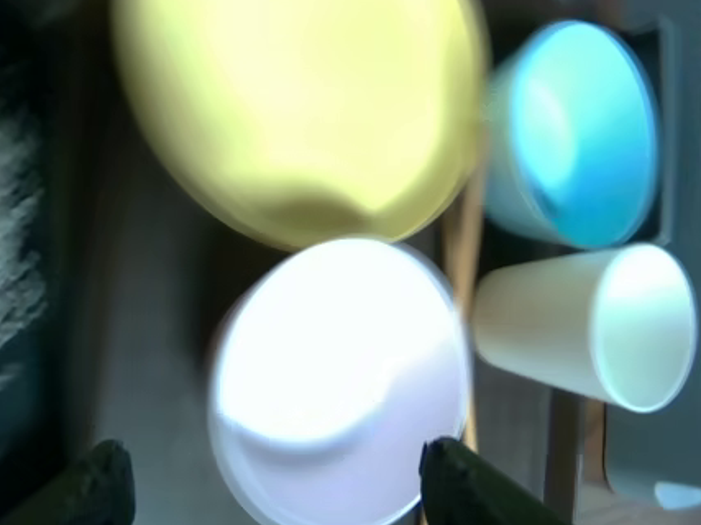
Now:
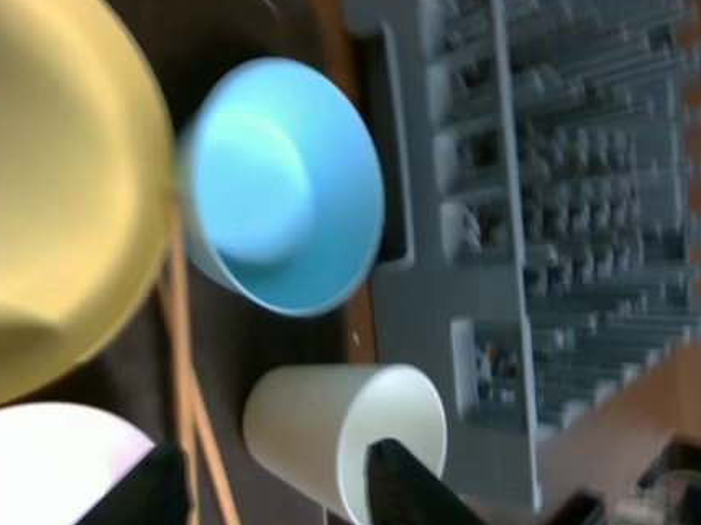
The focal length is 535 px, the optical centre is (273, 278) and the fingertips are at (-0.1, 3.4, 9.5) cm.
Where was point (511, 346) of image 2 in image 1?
out of view
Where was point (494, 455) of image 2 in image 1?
out of view
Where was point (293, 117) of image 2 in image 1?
[572, 81]
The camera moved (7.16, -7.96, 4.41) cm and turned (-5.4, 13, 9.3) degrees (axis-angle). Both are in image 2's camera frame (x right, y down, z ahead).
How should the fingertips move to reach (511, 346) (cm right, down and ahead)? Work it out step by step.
In image 1: out of view, so can't triangulate
Depth ≈ 29.2 cm
Right of the camera = (x - centre x) · depth / focal length = (511 - 273) · 29.2 / 535 = 13.0 cm
Down from the camera = (y - centre y) · depth / focal length = (346 - 278) · 29.2 / 535 = 3.7 cm
From the fingertips = (right, down, depth) - fingertips = (13.0, 3.7, 29.2) - (-0.1, 3.4, 9.5) = (13.1, 0.3, 19.7) cm
Would closing now pinch that exact spot? no
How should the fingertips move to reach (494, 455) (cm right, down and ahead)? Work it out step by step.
In image 1: out of view, so can't triangulate
Depth ≈ 30.2 cm
Right of the camera ≈ 12.6 cm
Down from the camera ≈ 10.1 cm
From the fingertips = (right, down, depth) - fingertips = (12.6, 10.1, 30.2) - (-0.1, 3.4, 9.5) = (12.7, 6.7, 20.7) cm
Would closing now pinch that exact spot? no
